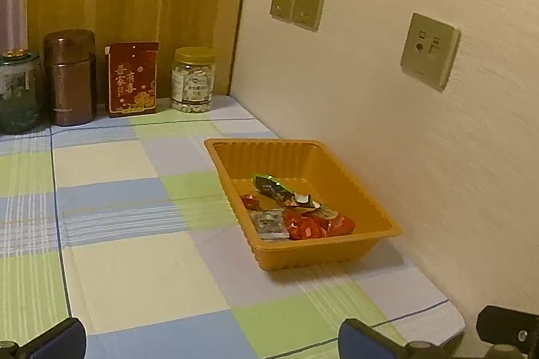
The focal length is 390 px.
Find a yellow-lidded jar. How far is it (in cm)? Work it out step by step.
Location: (193, 78)
Endpoints: (171, 78), (214, 80)
Span in the image = √((214 - 171)² + (80 - 78)²) = 43 px
Physical span ≈ 9.5 cm
Depth = focal length · physical span / span in the image = 390 · 9.5 / 43 = 86.2 cm
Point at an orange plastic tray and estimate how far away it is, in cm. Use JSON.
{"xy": [348, 169], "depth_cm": 58.5}
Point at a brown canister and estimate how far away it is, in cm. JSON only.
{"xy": [70, 78], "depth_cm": 71.0}
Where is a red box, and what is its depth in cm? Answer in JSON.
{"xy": [132, 78], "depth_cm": 76.7}
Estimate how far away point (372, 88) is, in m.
0.54
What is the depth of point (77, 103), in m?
0.75
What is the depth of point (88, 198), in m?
0.57
